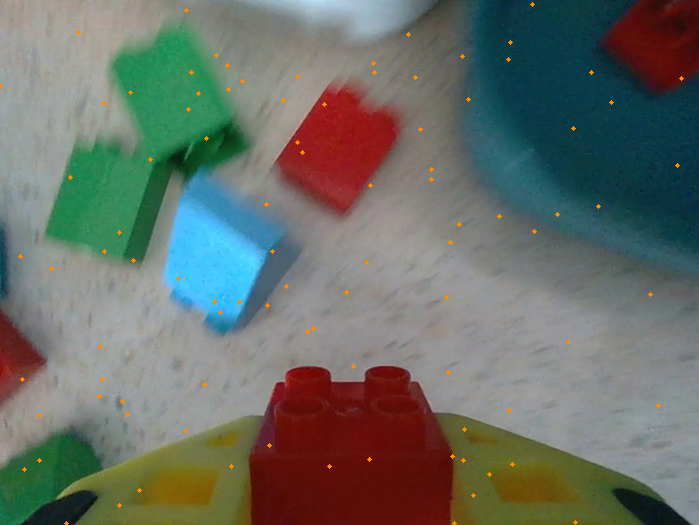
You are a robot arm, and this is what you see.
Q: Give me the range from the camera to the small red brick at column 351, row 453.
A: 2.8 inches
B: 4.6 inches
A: A: 2.8 inches
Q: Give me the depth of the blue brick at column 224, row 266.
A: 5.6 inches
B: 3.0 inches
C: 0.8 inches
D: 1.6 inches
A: A: 5.6 inches
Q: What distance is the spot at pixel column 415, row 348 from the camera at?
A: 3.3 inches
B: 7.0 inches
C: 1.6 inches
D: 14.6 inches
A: B: 7.0 inches
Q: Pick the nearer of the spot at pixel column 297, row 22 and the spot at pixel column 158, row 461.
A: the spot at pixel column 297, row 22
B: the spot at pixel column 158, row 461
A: B: the spot at pixel column 158, row 461
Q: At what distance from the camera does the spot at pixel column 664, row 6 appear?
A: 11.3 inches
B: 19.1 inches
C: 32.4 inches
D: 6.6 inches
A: D: 6.6 inches
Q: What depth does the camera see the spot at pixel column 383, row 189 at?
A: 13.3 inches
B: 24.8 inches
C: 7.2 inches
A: C: 7.2 inches
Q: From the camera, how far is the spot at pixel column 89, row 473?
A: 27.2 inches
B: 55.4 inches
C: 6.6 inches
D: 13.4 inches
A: C: 6.6 inches
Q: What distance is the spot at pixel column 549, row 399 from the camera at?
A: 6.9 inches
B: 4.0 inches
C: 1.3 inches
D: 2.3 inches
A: A: 6.9 inches
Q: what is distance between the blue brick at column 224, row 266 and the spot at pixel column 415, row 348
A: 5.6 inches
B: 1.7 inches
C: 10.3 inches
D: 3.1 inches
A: D: 3.1 inches
